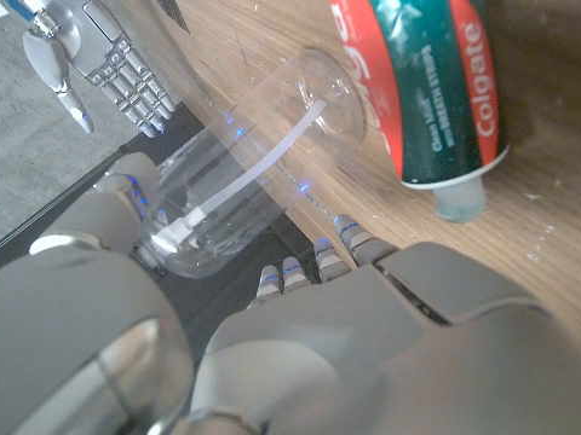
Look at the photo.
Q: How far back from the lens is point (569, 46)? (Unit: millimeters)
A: Its depth is about 76 mm.
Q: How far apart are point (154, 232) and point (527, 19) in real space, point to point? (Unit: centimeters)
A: Just about 16.6 cm.
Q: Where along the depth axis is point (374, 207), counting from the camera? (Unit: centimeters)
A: Approximately 24.2 cm.
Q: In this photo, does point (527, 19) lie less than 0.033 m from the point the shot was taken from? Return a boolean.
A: false
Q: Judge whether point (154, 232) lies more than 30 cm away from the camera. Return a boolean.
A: false
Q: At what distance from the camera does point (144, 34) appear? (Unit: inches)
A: 26.7 in, roughly.
